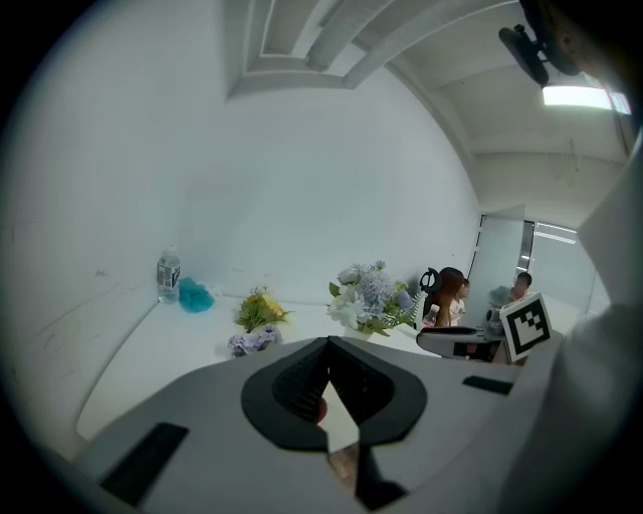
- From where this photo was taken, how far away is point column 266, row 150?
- 0.524 metres
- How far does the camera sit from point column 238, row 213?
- 0.542 metres
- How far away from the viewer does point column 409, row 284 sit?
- 1.136 metres
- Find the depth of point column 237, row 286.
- 0.602 metres
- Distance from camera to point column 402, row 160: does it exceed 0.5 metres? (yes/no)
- yes
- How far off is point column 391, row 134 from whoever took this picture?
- 0.751 metres
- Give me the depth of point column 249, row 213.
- 0.561 metres
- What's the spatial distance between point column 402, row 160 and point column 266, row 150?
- 0.834 metres
